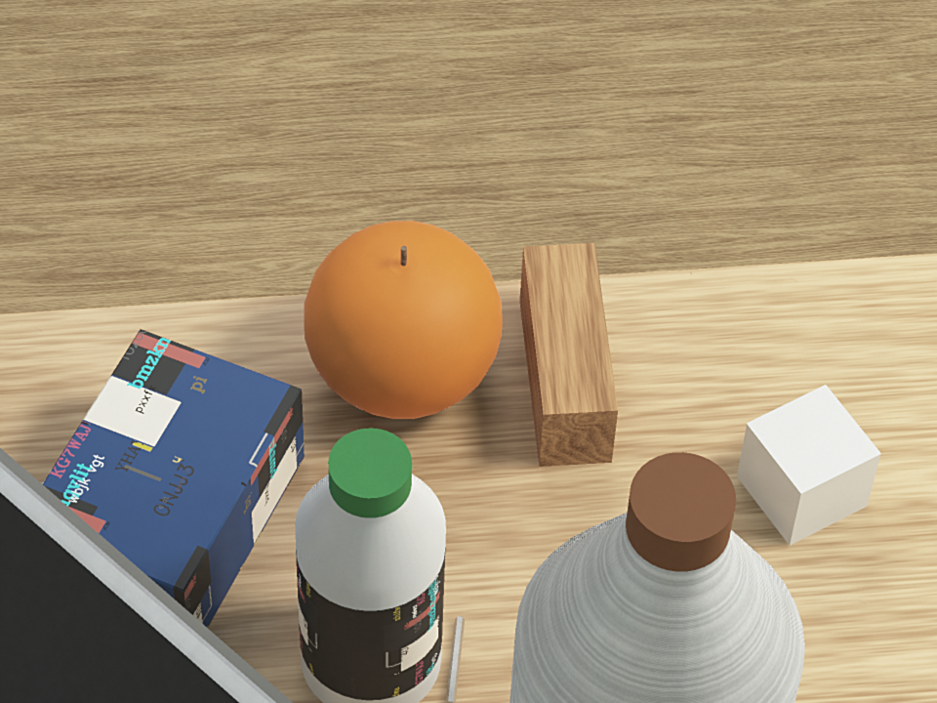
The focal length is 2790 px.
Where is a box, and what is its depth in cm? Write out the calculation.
Pixel: (183, 466)
Endpoints: (87, 413), (269, 517)
Size in the image = √((269 - 87)² + (517 - 413)²) = 210 px
True size ≈ 8.6 cm
Distance = focal length × true size / size in the image = 2790 × 8.6 / 210 = 114.3 cm
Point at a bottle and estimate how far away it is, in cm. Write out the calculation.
Pixel: (370, 575)
Endpoints: (297, 565), (444, 565)
Size in the image = 444 - 297 = 147 px
True size ≈ 5.4 cm
Distance = focal length × true size / size in the image = 2790 × 5.4 / 147 = 102.5 cm
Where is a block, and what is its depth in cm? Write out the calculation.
Pixel: (567, 354)
Endpoints: (555, 245), (581, 463)
Size in the image = √((581 - 555)² + (463 - 245)²) = 220 px
True size ≈ 9.4 cm
Distance = focal length × true size / size in the image = 2790 × 9.4 / 220 = 119.2 cm
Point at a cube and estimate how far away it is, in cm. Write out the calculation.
Pixel: (807, 464)
Endpoints: (769, 413), (847, 516)
Size in the image = √((847 - 769)² + (516 - 413)²) = 129 px
True size ≈ 5.6 cm
Distance = focal length × true size / size in the image = 2790 × 5.6 / 129 = 121.1 cm
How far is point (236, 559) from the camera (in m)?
1.12
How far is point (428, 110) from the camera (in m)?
2.38
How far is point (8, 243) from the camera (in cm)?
228.5
